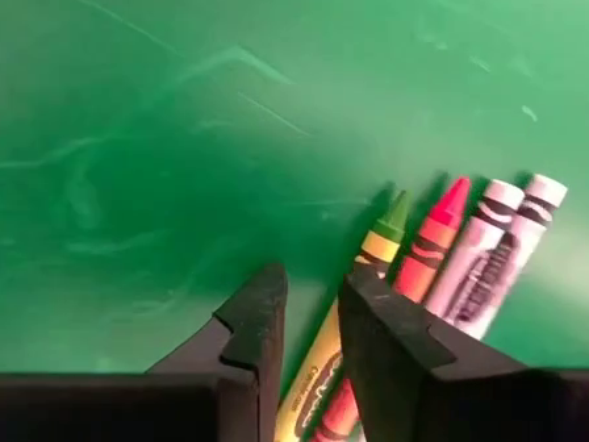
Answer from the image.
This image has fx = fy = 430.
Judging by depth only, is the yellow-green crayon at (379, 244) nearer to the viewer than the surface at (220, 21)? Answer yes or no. No.
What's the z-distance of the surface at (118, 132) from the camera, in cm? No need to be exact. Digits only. 9
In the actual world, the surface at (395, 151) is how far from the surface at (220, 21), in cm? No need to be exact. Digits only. 5
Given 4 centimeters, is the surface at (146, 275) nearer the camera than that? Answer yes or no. No.
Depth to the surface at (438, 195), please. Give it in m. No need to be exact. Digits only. 0.12
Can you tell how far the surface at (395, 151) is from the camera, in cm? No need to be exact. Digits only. 11
